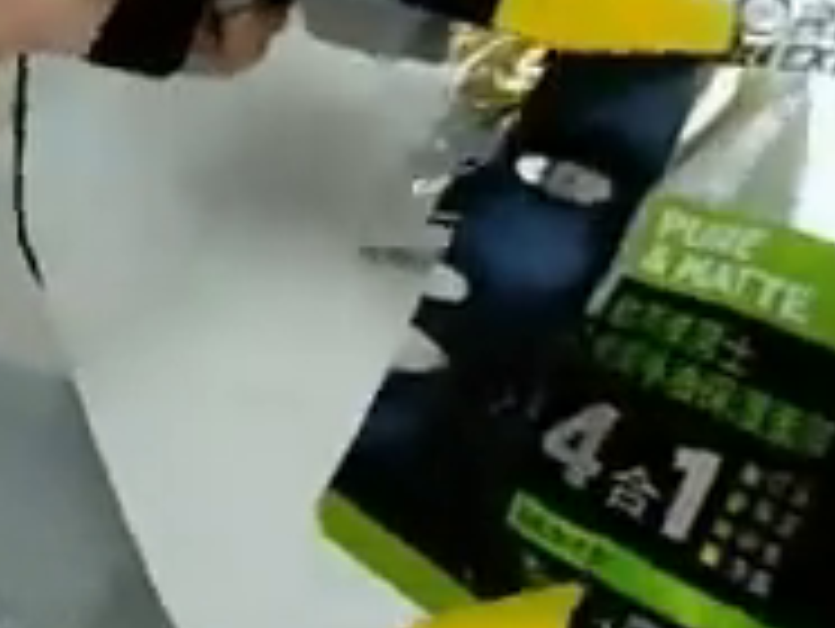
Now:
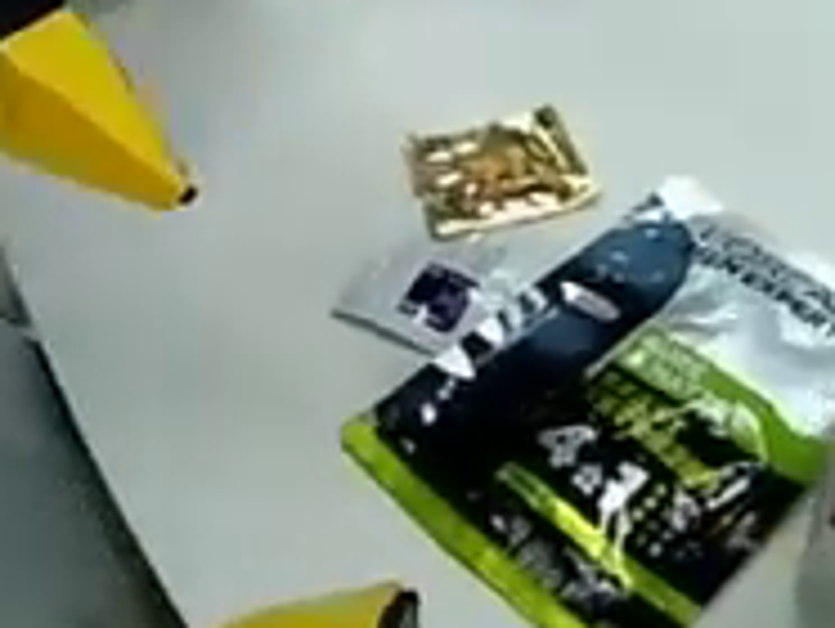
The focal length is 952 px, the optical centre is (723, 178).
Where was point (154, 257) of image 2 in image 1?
[173, 264]
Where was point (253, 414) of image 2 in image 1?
[271, 423]
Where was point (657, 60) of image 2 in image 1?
out of view
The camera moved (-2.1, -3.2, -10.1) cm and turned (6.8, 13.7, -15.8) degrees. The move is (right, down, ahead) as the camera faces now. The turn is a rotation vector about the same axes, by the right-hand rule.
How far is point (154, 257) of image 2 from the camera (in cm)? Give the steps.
Same point in image 1: (173, 264)
Lens distortion: too large to triangulate
Depth ≈ 32.0 cm
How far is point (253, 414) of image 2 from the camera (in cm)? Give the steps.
Same point in image 1: (271, 423)
Lens distortion: too large to triangulate
Depth ≈ 27.0 cm
